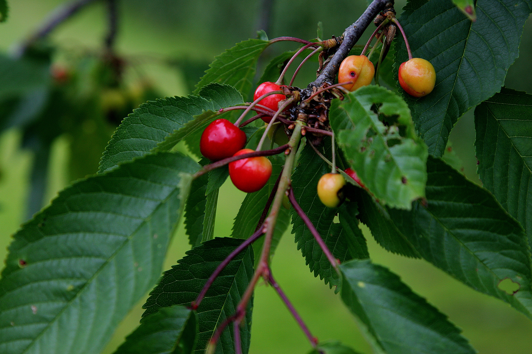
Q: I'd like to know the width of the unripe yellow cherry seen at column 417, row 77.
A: It measures about 12 mm.
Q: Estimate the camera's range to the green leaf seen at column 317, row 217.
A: Close to 185 mm.
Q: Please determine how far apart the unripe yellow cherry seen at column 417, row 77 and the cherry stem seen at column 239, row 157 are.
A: Around 61 mm, point to point.
